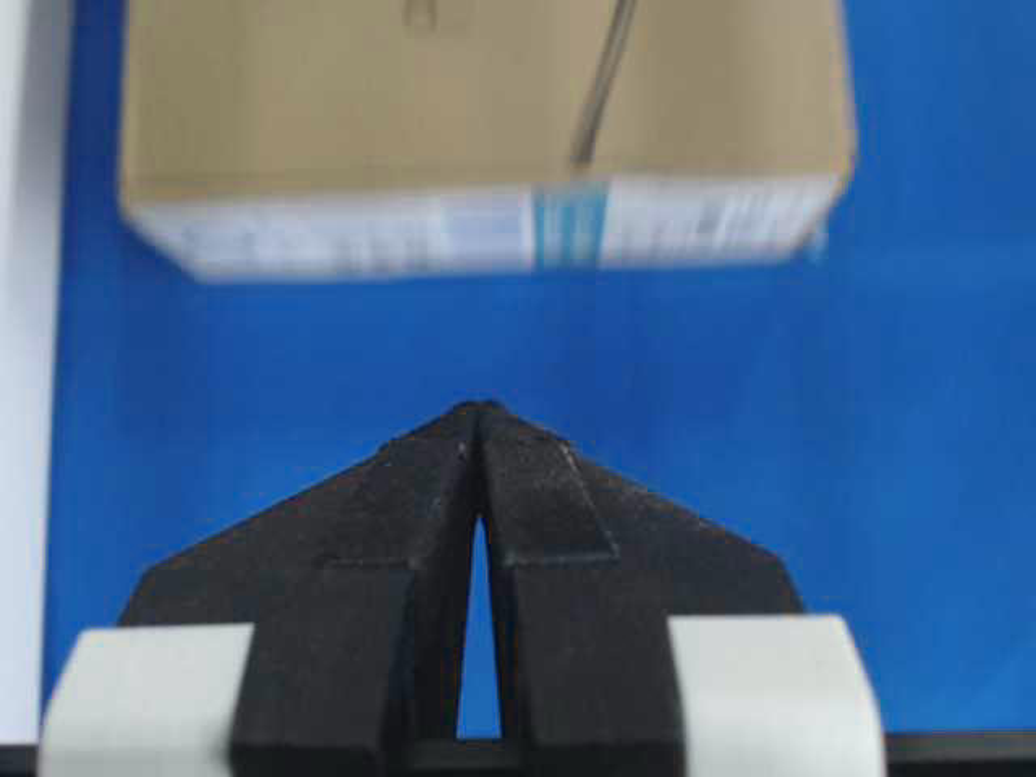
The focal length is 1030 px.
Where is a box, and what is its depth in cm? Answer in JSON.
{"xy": [484, 96], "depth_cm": 28.6}
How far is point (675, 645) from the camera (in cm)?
8.7
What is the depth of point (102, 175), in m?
0.355
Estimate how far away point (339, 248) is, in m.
0.322
